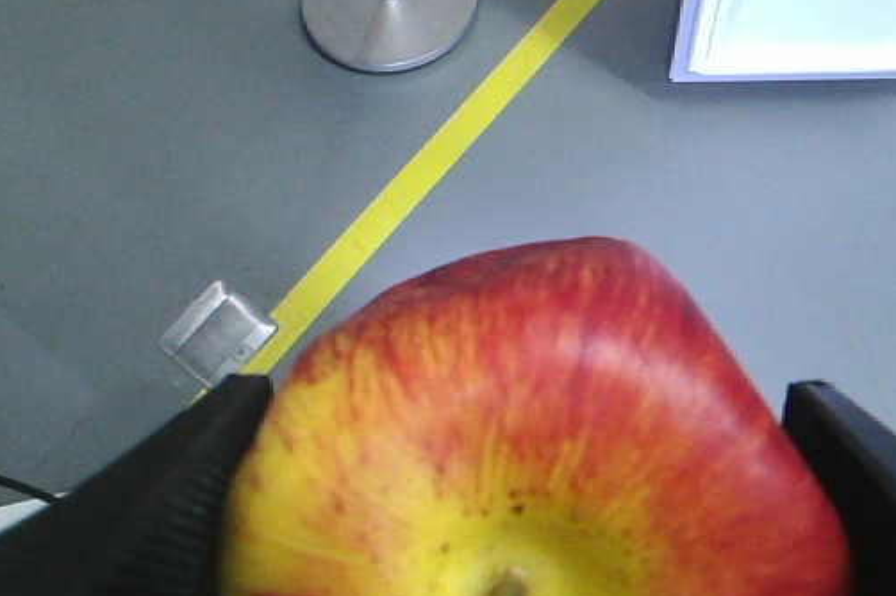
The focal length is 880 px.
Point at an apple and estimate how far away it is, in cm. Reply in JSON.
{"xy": [522, 473], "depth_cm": 9.4}
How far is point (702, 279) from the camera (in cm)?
117.2
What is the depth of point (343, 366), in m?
0.099
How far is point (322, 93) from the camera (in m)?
1.337
